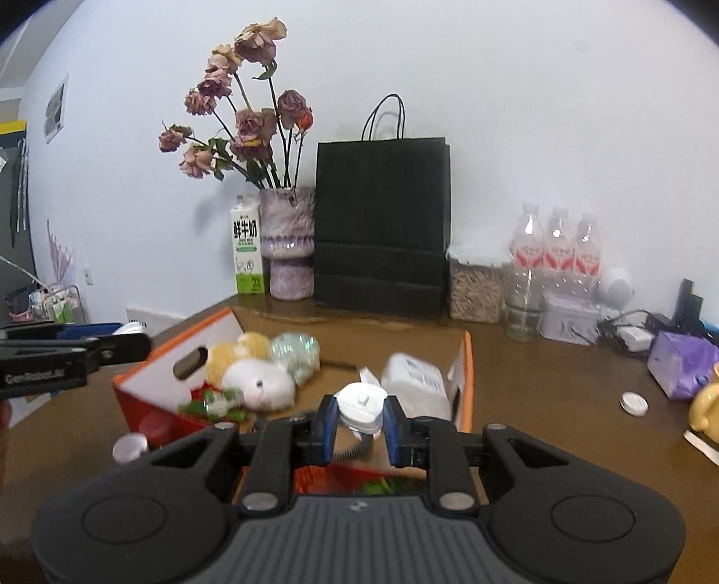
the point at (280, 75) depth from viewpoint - 0.626 m
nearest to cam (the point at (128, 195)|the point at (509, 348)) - the point at (509, 348)
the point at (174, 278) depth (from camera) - 0.992 m
